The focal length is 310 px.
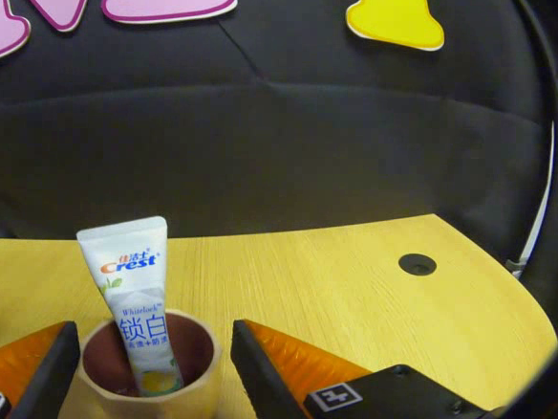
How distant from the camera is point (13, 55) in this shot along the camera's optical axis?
0.716 ft

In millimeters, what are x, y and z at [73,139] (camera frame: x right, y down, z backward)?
(-254, -103, -315)

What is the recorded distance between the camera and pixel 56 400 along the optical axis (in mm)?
74

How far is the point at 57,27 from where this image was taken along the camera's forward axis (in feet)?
0.726

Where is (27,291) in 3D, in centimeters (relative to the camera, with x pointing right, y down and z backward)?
(-29.8, 12.8, -27.7)

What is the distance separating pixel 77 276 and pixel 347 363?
0.363m

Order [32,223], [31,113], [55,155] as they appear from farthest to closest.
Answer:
[32,223] → [55,155] → [31,113]

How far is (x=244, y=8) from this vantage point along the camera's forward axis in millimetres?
290

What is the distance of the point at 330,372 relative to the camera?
10.3 centimetres

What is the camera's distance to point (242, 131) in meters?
0.377

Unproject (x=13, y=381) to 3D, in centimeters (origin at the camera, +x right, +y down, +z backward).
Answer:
(-7.8, 7.2, -6.0)

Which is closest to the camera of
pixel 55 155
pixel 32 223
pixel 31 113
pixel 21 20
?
pixel 21 20

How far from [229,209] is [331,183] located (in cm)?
15.7

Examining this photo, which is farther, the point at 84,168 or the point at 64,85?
the point at 84,168

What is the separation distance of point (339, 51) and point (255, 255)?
326mm

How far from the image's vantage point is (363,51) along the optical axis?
35.9 centimetres

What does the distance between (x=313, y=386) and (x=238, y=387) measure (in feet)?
0.493

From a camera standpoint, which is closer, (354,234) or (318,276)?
(318,276)

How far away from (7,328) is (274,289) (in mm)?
304

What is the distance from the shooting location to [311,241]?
457 mm

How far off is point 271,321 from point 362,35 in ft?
1.316

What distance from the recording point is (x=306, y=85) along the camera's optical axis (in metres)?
0.365

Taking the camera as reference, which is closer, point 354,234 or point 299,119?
point 299,119
